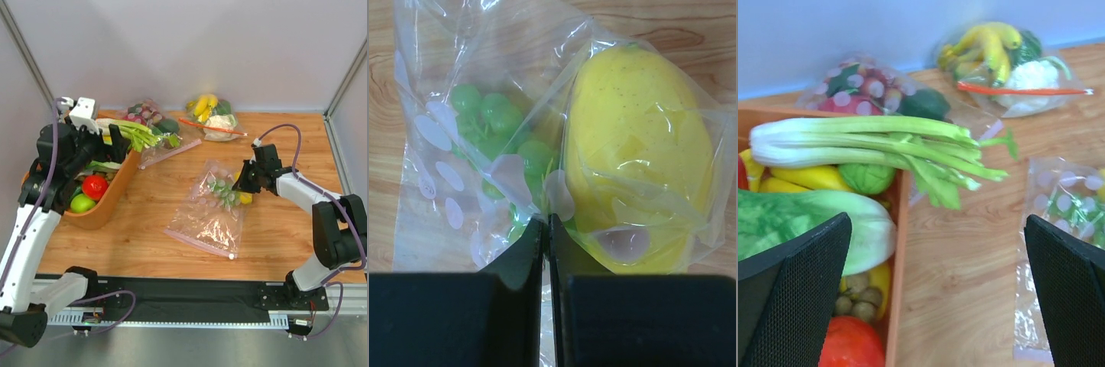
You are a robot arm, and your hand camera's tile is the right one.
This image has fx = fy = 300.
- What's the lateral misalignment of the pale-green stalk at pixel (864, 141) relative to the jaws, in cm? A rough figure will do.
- 8 cm to the left, approximately.
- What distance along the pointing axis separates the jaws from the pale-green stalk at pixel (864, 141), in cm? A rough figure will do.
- Roughly 16 cm.
